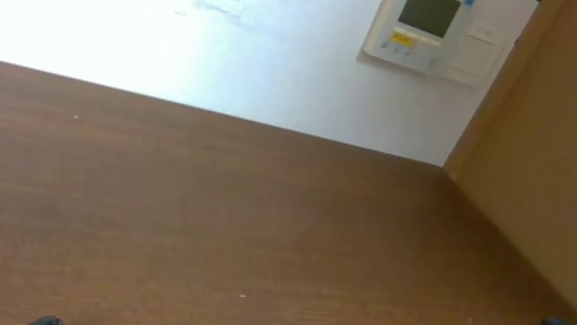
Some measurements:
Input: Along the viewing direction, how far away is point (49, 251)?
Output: 12.6 inches
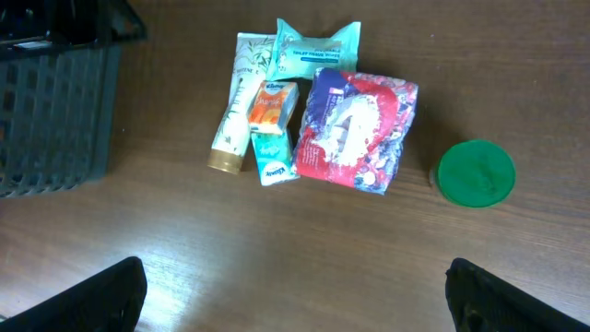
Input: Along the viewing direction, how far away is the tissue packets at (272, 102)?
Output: 15.8 inches
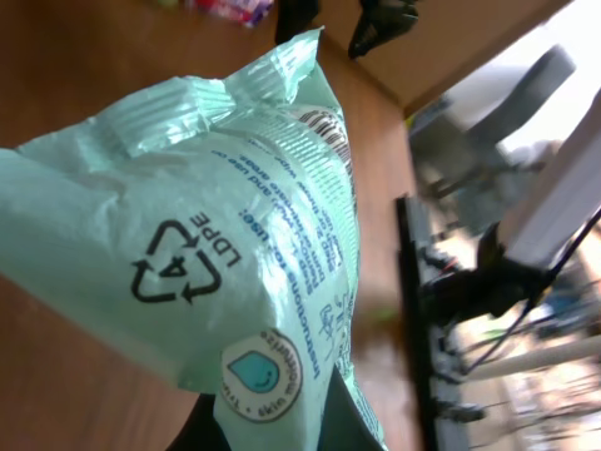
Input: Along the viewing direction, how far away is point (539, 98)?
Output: 84.7 inches
